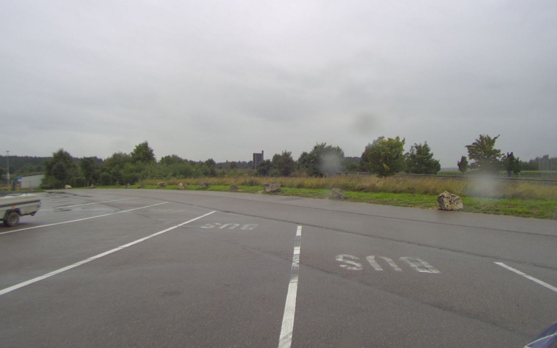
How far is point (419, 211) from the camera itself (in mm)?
12516

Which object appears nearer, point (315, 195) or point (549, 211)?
point (549, 211)

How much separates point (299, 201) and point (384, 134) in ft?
114

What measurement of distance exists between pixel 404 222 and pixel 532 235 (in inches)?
119

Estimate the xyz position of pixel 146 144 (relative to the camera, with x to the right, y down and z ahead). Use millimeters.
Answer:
(-31461, -6677, 78697)

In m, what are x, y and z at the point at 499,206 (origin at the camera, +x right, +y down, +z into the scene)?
(8.09, 1.16, 12.60)

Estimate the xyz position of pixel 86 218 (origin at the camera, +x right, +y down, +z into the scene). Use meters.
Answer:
(-6.27, 1.40, 10.71)

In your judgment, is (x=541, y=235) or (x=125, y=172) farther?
(x=125, y=172)

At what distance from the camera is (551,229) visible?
8761 millimetres

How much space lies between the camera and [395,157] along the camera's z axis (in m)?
46.2

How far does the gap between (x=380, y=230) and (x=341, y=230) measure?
100 centimetres

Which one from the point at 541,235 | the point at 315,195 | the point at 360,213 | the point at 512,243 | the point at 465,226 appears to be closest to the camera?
the point at 512,243

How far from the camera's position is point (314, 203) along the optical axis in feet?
50.3

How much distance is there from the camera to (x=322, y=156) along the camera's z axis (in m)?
65.1

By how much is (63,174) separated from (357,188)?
205 ft

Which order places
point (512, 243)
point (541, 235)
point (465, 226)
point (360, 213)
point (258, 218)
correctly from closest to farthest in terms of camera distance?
1. point (512, 243)
2. point (541, 235)
3. point (465, 226)
4. point (258, 218)
5. point (360, 213)

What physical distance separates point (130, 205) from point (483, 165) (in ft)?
181

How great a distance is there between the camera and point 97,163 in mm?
74181

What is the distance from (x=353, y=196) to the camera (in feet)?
57.7

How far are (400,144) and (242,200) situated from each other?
34.4 meters

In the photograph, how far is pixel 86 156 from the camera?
59.7m

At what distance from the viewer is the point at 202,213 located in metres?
12.6

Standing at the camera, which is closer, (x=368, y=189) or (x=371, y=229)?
(x=371, y=229)
